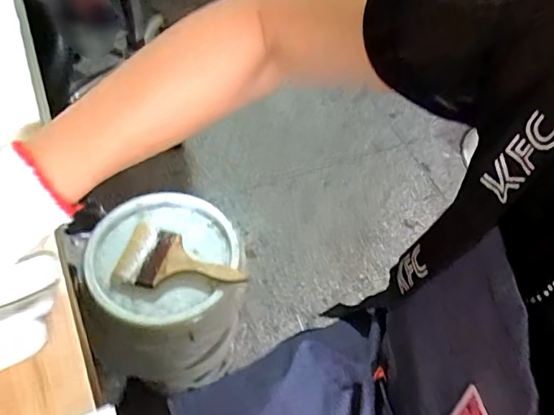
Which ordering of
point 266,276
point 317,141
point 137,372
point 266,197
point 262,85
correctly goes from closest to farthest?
point 262,85, point 137,372, point 266,276, point 266,197, point 317,141

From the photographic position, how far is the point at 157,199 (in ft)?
2.782

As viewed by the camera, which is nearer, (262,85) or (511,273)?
(511,273)

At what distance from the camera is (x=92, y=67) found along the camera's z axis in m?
1.495

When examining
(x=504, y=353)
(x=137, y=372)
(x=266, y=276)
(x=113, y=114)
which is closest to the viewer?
(x=504, y=353)

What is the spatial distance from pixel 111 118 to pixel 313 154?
1299 mm

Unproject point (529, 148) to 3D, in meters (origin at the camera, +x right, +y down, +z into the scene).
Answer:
(0.123, -0.029, 0.232)

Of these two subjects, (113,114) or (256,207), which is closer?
(113,114)

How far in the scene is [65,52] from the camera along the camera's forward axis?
1.015m

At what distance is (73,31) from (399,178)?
114.6cm

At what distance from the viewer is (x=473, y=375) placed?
9.68 inches

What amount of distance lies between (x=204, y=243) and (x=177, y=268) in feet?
0.264

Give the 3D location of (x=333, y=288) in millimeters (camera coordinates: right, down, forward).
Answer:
(156, 222, 1325)

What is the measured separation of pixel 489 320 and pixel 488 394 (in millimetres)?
35

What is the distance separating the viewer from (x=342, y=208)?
4.862 ft

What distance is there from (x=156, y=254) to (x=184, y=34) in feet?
1.635

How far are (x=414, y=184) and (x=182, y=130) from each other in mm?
1334

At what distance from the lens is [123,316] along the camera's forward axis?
73.9cm

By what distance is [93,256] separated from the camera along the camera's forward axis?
2.576 feet

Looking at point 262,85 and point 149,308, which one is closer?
point 262,85

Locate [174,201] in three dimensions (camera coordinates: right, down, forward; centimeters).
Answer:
(-18.0, -1.1, 86.1)

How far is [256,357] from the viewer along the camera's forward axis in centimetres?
117.1

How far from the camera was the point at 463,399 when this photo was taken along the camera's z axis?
255 millimetres
